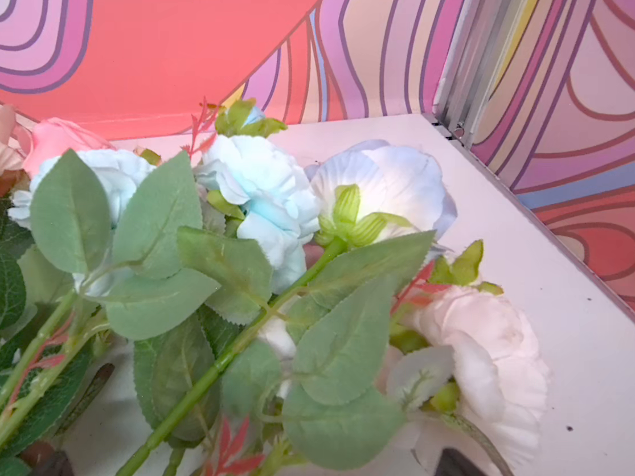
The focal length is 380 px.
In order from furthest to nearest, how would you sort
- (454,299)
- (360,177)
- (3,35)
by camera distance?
(3,35)
(360,177)
(454,299)

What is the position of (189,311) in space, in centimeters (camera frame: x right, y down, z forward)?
(-4.7, 2.5, 13.1)

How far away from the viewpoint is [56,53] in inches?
12.79

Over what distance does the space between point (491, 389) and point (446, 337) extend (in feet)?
0.070

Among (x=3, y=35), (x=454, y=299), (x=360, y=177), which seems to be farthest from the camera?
(x=3, y=35)

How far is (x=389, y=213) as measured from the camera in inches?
7.74

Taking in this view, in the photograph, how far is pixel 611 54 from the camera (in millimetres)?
328

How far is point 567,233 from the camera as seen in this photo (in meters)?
0.375

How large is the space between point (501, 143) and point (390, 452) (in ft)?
1.153

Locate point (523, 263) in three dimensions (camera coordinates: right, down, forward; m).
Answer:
(0.130, 0.017, 0.277)

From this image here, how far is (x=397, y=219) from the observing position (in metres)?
0.196

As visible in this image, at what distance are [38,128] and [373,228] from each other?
0.193 metres

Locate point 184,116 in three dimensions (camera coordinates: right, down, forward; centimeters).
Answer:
(-14.4, -12.1, 39.3)

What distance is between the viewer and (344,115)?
44.8 centimetres

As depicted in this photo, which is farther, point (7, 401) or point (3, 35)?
point (3, 35)

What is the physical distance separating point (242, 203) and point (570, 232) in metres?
0.320

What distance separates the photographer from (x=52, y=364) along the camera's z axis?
129 mm

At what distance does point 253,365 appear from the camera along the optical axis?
154 millimetres

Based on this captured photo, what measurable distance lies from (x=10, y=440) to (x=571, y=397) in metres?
0.249

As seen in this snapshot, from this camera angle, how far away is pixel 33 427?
0.121 m

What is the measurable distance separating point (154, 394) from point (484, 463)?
0.411ft

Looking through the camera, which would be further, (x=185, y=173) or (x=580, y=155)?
(x=580, y=155)

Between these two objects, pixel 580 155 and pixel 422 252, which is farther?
pixel 580 155
